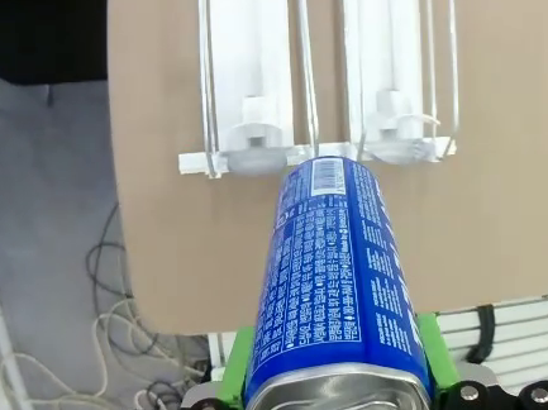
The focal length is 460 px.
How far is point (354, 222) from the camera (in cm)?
15.8
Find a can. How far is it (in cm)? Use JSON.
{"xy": [337, 391], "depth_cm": 10.4}
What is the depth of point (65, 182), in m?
1.208
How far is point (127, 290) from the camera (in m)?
1.306
